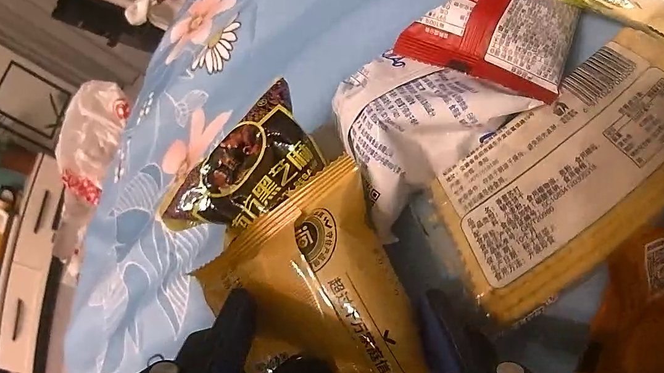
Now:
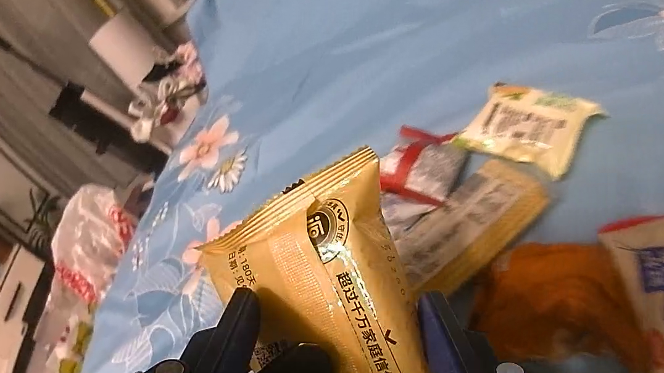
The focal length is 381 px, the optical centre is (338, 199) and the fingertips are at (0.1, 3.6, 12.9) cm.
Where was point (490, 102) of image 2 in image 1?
out of view
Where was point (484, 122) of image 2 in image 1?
out of view
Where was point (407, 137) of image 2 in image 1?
out of view
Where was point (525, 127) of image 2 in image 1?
out of view
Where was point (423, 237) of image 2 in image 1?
[519, 164]
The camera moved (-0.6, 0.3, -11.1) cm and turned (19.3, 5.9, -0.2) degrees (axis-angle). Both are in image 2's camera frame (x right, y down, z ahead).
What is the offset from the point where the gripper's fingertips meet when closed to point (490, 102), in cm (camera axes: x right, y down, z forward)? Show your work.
Same point in image 1: out of view, so can't triangulate
Depth ≈ 24.6 cm
Right of the camera ≈ 10.7 cm
Down from the camera ≈ -6.9 cm
From the fingertips = (right, down, depth) − fingertips = (10.7, -6.9, 24.6) − (0.1, 3.6, 12.9) = (10.6, -10.5, 11.7) cm
Is that point where the fingertips would close? no
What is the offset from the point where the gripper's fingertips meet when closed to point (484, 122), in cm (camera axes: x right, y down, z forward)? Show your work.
Same point in image 1: out of view, so can't triangulate
Depth ≈ 24.0 cm
Right of the camera ≈ 9.9 cm
Down from the camera ≈ -5.2 cm
From the fingertips = (right, down, depth) − fingertips = (9.9, -5.2, 24.0) − (0.1, 3.6, 12.9) = (9.8, -8.8, 11.1) cm
Is that point where the fingertips would close? no
